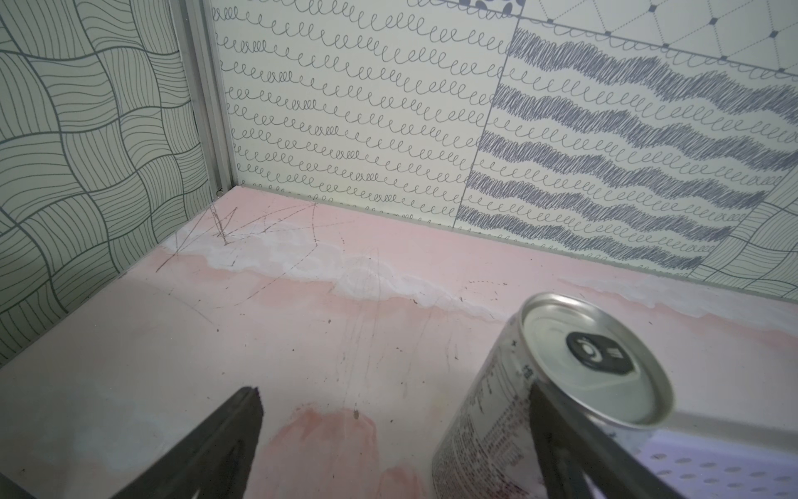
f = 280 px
Prompt: Distance from the end of the fingers to the silver-white can at 563,344, please. I need it in m.
Response: 0.069 m.

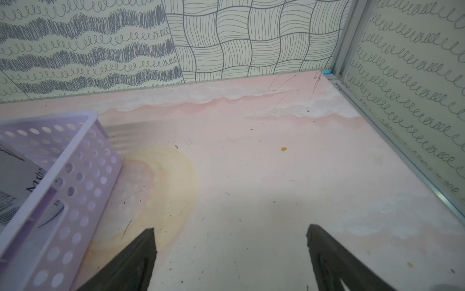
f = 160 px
Prompt: Distance from the end of the fingers to the lilac basket at 50,243, please. I need it in m.
Response: 0.155 m.

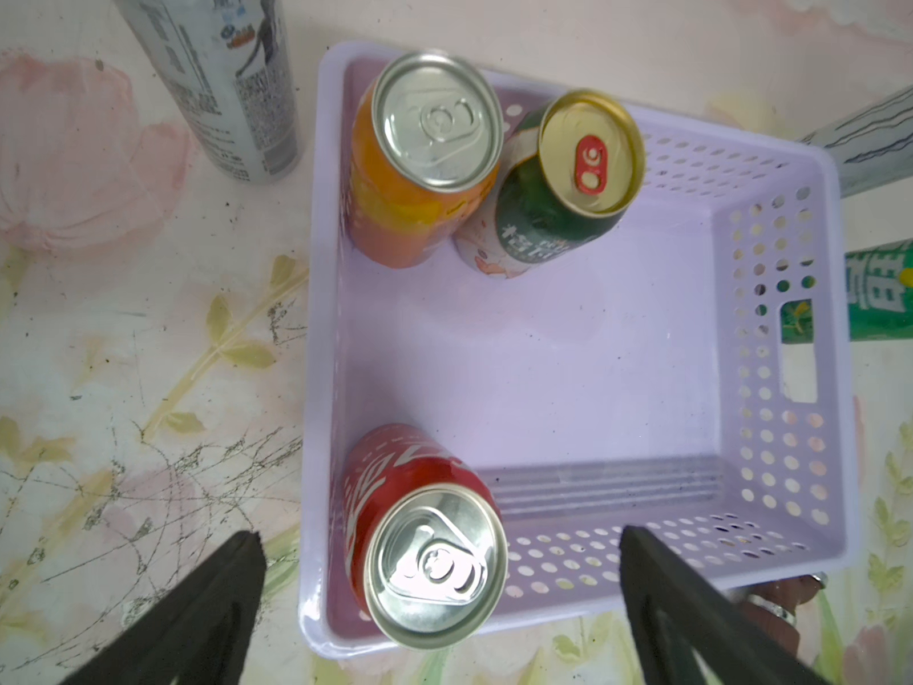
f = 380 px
Prompt: Distance from the end of the fingers to the silver-white can at 213,44, please. I need it in m.
Response: 0.169 m.

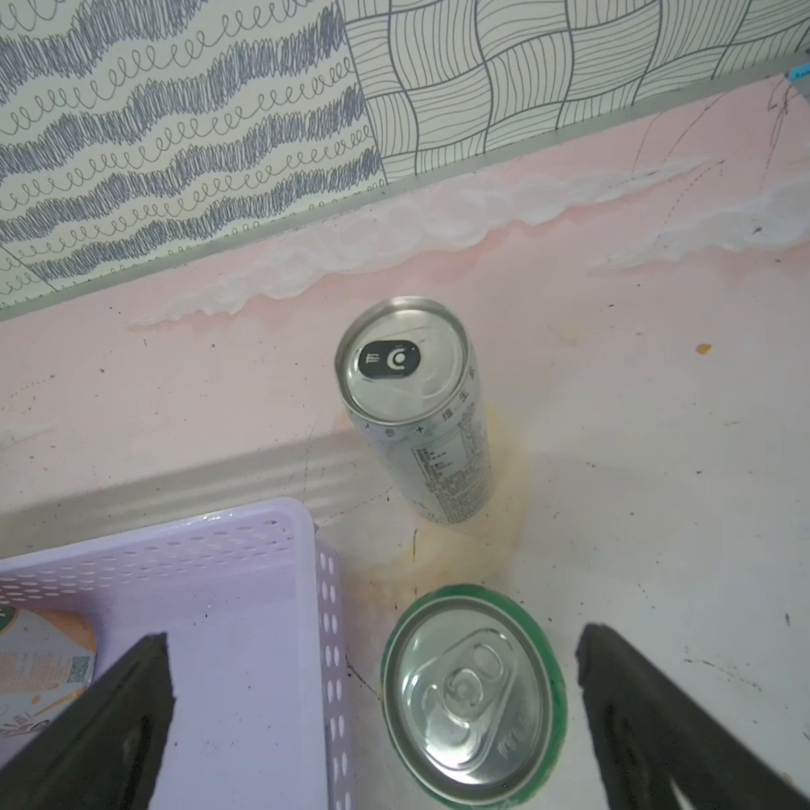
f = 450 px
Prompt: Distance from the end of the fingers to the silver-white can at 406,358, please. I need it in m.
Response: 0.104 m.

